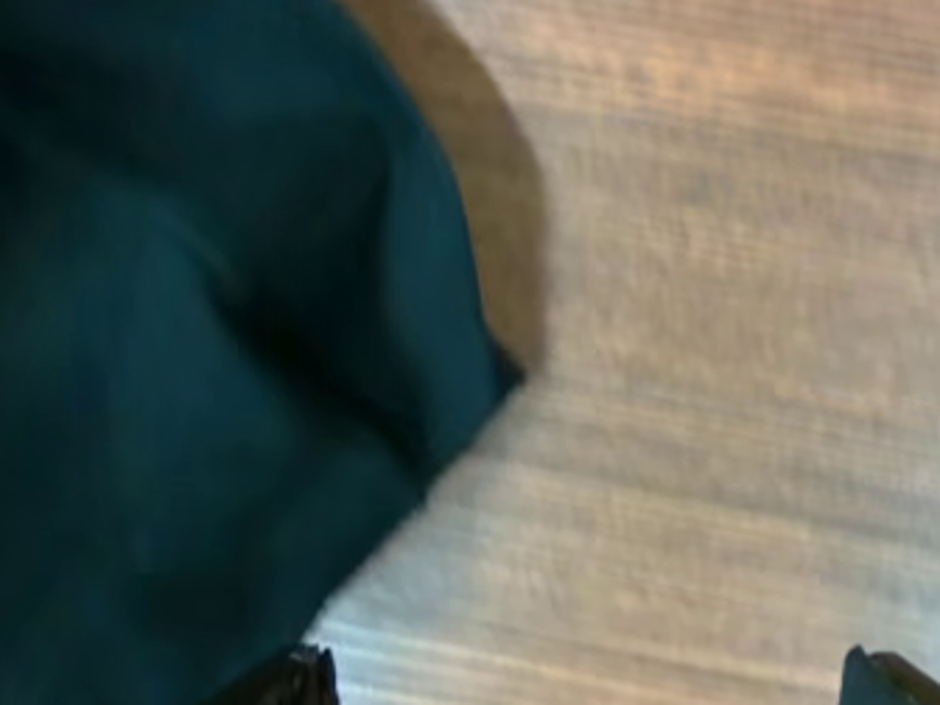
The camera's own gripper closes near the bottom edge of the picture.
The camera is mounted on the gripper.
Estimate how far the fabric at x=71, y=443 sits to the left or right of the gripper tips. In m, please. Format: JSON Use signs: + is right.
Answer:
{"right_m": -0.125}
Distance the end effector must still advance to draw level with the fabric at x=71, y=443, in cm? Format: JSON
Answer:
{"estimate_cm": 11.6}
